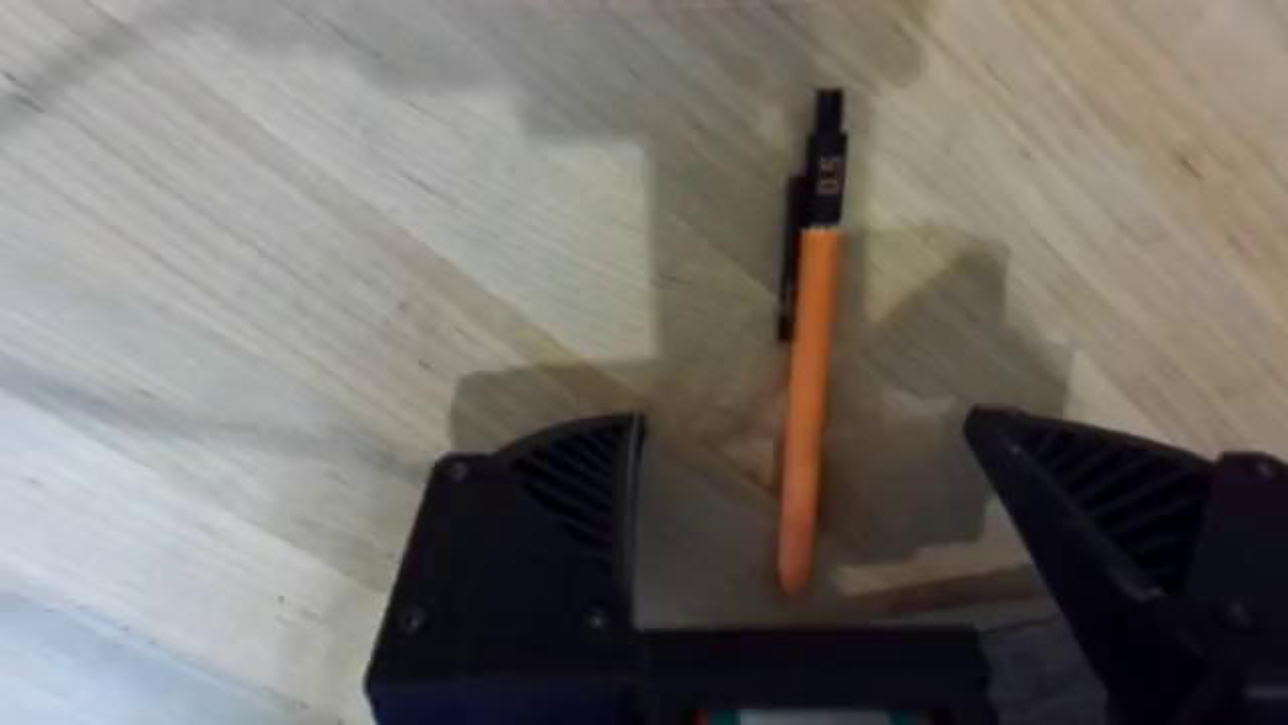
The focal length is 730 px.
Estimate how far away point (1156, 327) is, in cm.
21.9
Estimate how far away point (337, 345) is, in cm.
18.7
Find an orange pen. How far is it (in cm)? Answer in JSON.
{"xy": [812, 250], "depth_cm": 18.6}
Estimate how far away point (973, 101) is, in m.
0.189
